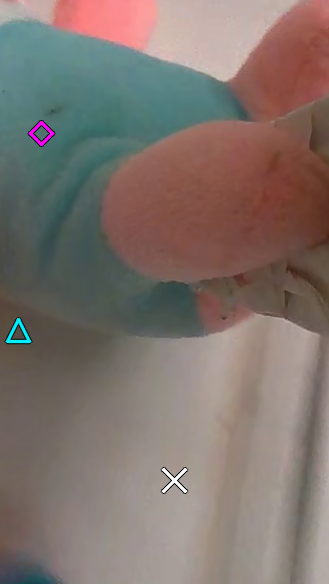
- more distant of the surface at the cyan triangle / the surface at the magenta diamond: The surface at the cyan triangle
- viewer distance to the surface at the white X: 8.1 inches
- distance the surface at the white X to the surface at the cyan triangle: 3.2 inches
